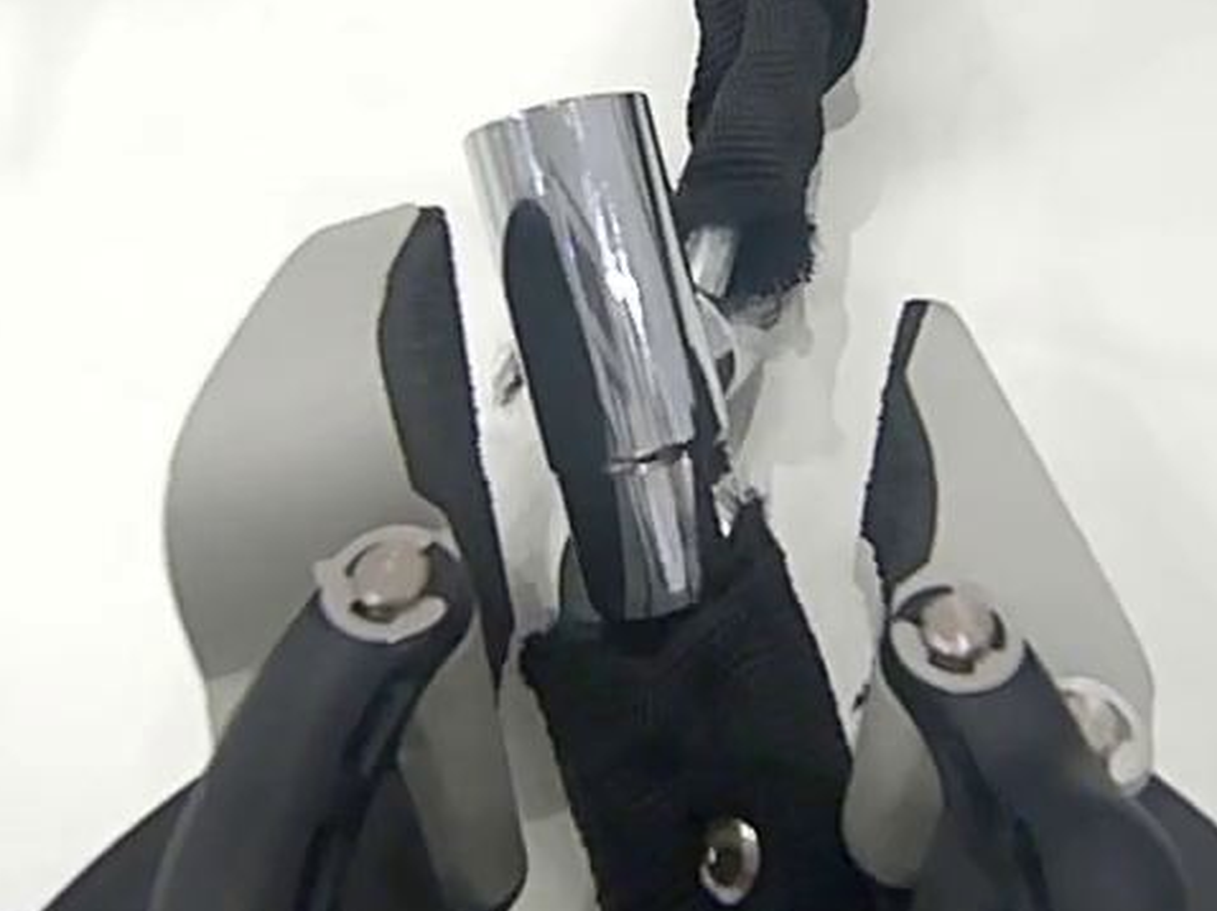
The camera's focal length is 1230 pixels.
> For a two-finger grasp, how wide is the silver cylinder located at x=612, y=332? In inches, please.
About 0.7 in
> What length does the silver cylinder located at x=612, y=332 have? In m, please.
About 0.046 m
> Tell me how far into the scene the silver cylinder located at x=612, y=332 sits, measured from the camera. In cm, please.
About 11.1 cm
